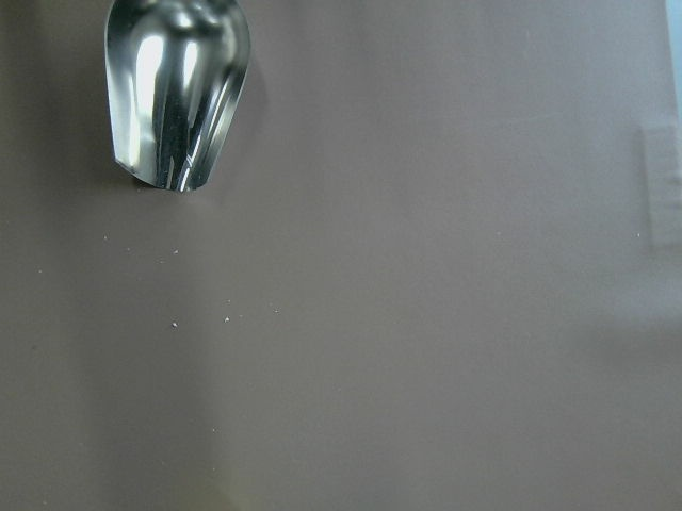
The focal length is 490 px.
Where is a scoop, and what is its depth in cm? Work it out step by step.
Position in the image: (176, 52)
Opposite edges: (109, 95), (239, 95)
Size in the image = 239 - 109 = 130 px
Real size ≈ 8.8 cm
Depth = focal length × real size / size in the image = 490 × 8.8 / 130 = 33.2 cm
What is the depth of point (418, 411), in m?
0.39
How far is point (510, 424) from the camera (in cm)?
39.5
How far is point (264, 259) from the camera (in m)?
0.38
